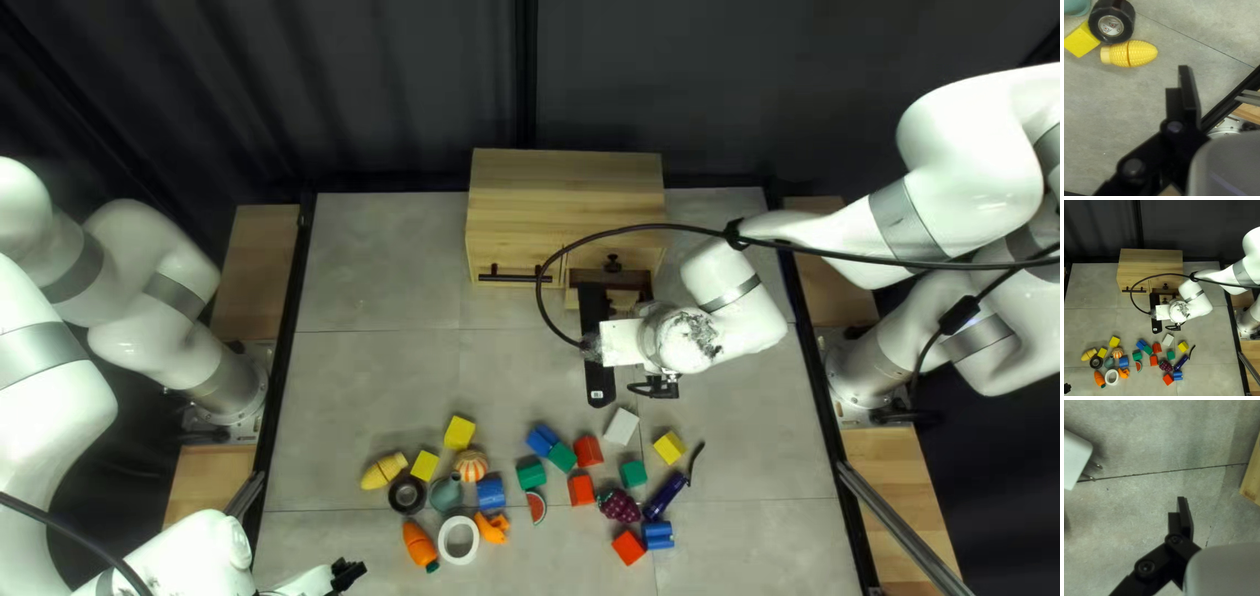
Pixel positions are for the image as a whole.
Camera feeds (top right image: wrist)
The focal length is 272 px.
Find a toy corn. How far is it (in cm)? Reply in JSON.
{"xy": [1130, 53], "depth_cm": 36.2}
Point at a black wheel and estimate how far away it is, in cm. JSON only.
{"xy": [1112, 20], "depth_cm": 33.0}
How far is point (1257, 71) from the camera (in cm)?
41.5
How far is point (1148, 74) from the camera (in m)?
0.43
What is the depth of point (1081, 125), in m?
0.53
